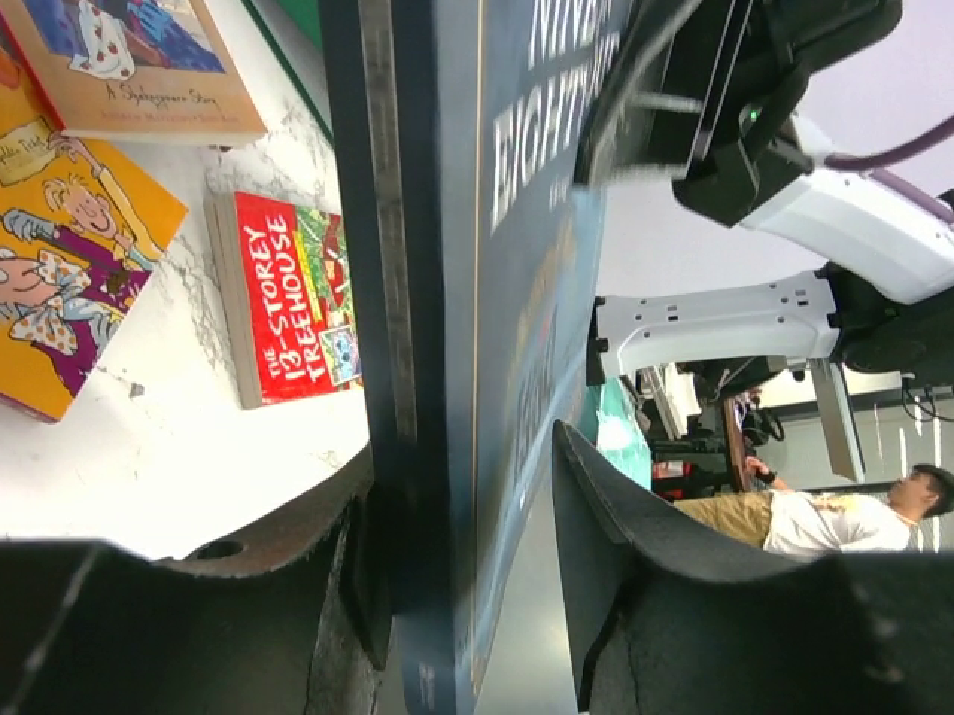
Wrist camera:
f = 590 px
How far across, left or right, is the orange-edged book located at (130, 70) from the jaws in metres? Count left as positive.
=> 0.180
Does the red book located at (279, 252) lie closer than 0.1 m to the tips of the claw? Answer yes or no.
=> no
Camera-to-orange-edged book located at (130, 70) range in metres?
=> 0.296
